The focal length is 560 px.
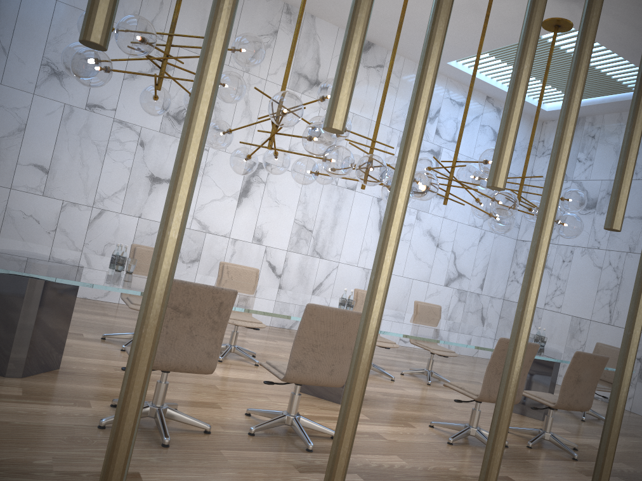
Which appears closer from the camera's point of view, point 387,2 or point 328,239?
point 387,2

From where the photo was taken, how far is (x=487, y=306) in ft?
37.0

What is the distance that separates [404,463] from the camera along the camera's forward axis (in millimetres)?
4035

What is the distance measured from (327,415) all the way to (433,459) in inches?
38.4

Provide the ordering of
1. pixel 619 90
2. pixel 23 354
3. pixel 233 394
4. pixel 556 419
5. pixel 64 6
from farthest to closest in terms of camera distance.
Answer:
1. pixel 619 90
2. pixel 64 6
3. pixel 556 419
4. pixel 233 394
5. pixel 23 354

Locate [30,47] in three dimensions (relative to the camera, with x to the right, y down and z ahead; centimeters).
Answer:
(-370, -246, 716)

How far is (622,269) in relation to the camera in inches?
371

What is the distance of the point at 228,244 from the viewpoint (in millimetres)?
8627

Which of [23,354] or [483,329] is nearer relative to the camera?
[23,354]

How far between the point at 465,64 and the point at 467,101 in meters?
4.18

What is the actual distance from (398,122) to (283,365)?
6654 millimetres

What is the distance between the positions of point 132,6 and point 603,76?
7.23 m

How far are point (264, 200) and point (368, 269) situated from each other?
2305 mm

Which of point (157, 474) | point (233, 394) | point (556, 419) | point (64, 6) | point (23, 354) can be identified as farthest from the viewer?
point (64, 6)

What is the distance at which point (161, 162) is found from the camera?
805 cm

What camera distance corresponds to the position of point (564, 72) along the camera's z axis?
9168 mm

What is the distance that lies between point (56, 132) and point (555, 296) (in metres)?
8.74

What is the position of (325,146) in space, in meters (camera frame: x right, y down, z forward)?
(0.03, -0.75, 4.48)

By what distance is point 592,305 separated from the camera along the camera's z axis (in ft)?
32.0

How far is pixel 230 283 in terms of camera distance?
5.66 meters

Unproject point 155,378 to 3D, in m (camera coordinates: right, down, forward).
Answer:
(-1.39, 1.16, 4.72)

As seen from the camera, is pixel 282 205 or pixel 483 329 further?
pixel 282 205

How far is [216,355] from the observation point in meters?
3.58
